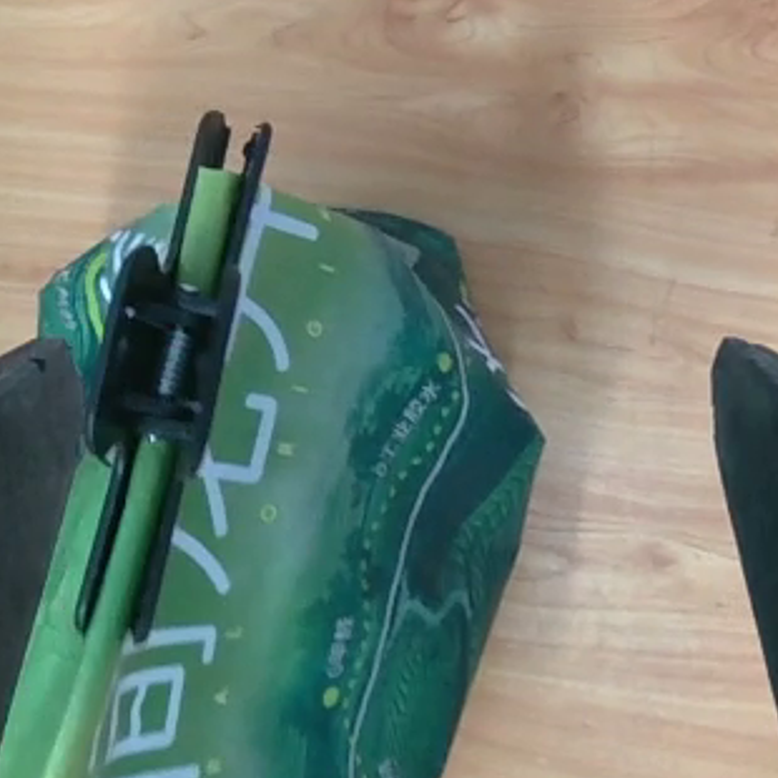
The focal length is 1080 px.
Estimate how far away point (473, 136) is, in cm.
37.9
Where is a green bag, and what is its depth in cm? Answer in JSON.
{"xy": [262, 726], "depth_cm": 23.9}
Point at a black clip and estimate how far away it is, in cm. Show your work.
Pixel: (166, 319)
Edges: (99, 360), (217, 386)
Apparent size = √((217 - 99)² + (386 - 360)²) = 121 px
Physical size ≈ 2.1 cm
Depth = focal length × physical size / apparent size = 1080 × 2.1 / 121 = 18.7 cm
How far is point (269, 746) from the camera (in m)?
0.240
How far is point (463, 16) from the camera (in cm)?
38.0
